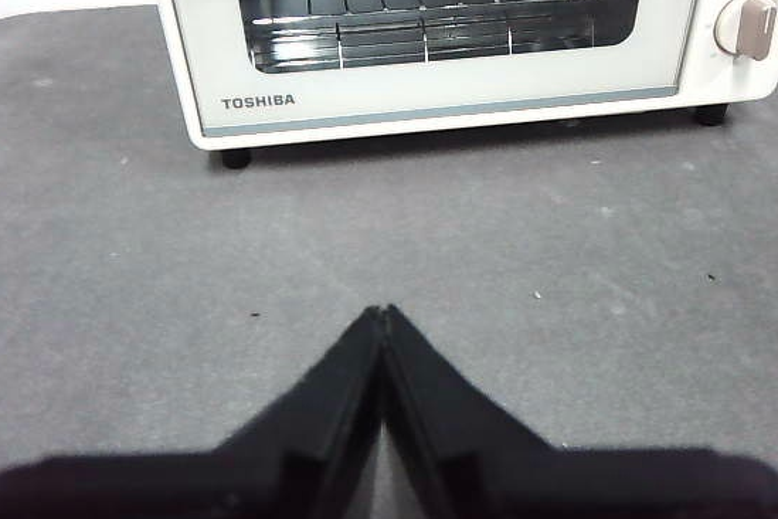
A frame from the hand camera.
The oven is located 32 centimetres from the end effector's fingertips.
